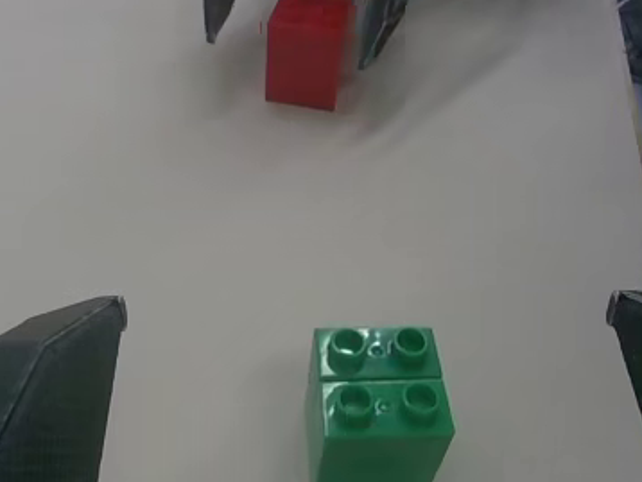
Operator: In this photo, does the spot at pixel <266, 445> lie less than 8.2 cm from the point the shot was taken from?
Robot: no
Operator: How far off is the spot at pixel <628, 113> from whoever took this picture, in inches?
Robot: Roughly 12.2 in from the viewpoint.
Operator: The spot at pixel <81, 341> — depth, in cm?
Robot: About 8.2 cm.
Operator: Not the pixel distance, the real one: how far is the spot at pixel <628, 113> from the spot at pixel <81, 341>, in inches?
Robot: It's about 11.3 in.
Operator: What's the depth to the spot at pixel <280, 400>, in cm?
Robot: That's 19.9 cm.
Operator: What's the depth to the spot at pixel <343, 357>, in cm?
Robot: The camera is 17.2 cm from the spot at pixel <343, 357>.
